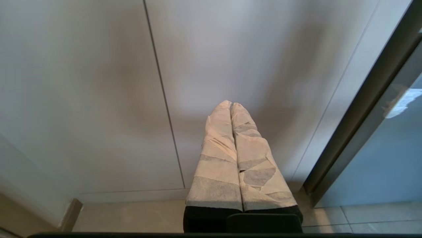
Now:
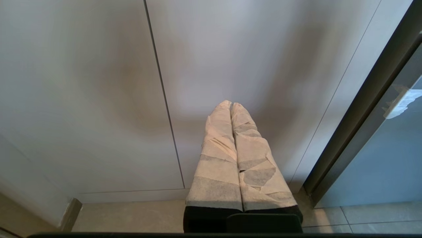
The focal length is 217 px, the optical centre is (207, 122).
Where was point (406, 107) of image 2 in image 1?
[405, 107]
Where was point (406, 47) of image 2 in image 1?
[406, 46]
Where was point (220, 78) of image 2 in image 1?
[219, 78]
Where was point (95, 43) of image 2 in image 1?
[94, 43]
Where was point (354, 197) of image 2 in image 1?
[354, 197]
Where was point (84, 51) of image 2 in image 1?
[83, 52]
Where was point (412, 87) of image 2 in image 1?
[411, 86]
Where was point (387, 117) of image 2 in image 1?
[386, 117]
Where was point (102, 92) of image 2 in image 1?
[102, 92]
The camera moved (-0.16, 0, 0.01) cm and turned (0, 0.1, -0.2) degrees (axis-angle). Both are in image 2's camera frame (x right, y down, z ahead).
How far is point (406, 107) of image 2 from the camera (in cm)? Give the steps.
In image 1: (405, 107)
Lens distortion: too large to triangulate
Depth: about 52.2 cm
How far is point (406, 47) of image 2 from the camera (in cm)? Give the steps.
In image 1: (406, 46)
Lens distortion: too large to triangulate
Depth: about 48.4 cm
